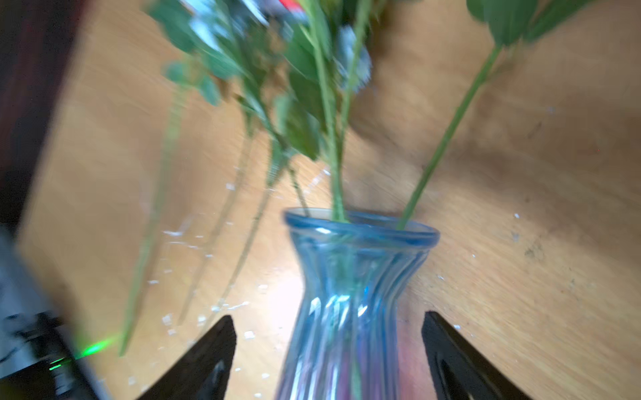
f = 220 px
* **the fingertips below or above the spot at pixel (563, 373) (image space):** above
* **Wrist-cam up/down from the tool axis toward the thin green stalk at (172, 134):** up
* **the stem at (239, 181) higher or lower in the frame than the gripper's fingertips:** higher
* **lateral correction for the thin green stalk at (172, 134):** left
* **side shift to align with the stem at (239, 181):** left by 9.3cm
